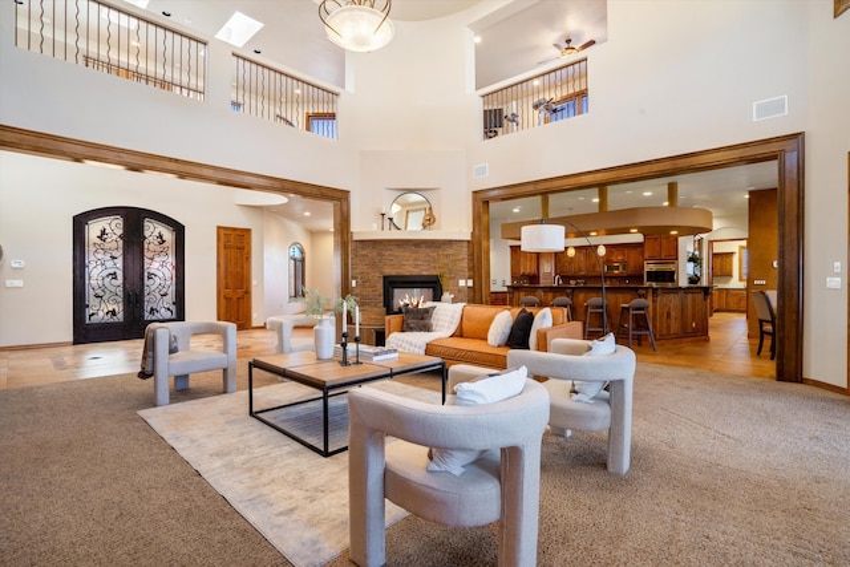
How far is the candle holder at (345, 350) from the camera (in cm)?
358.8
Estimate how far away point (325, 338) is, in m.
3.762
